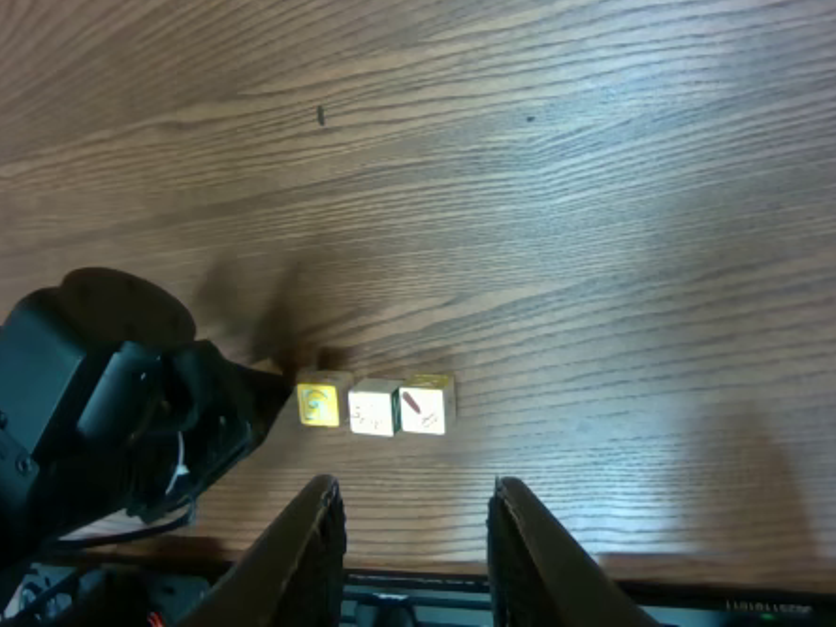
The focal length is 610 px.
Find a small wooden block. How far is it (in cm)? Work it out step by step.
Position in the image: (324, 385)
Opposite edges: (324, 371), (324, 426)
Apparent size = 426 − 371 = 55 px
Real size ≈ 3.8 cm
Depth = focal length × real size ÷ apparent size = 610 × 3.8 ÷ 55 = 42.1 cm
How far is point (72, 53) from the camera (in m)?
0.475
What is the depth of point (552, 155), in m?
0.368
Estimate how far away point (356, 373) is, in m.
0.444
